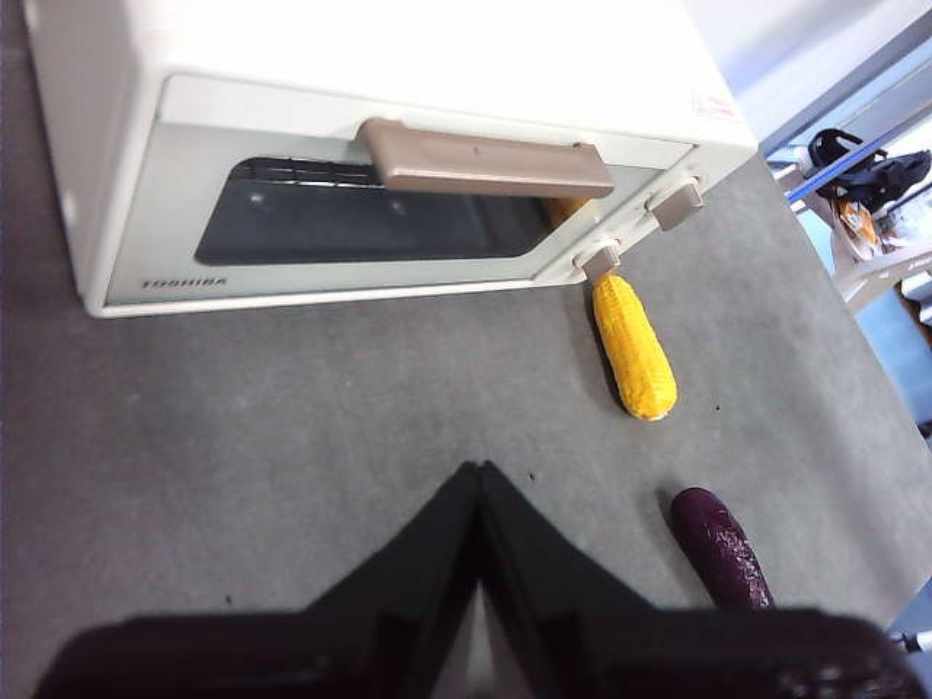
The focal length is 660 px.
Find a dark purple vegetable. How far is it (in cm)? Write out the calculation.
Location: (709, 535)
Endpoints: (693, 565), (746, 539)
Apparent span = sqrt((746 - 693)^2 + (565 - 539)^2) = 59 px
True span: about 4.5 cm
Distance from the camera = focal length * true span / apparent span = 660 * 4.5 / 59 = 50.3 cm
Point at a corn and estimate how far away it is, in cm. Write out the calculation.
Location: (642, 370)
Endpoints: (608, 354), (655, 338)
Apparent span = sqrt((655 - 608)^2 + (354 - 338)^2) = 50 px
True span: about 4.0 cm
Distance from the camera = focal length * true span / apparent span = 660 * 4.0 / 50 = 52.8 cm
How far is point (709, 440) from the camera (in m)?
0.593
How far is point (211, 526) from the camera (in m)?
0.345
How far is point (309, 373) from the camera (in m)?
0.413
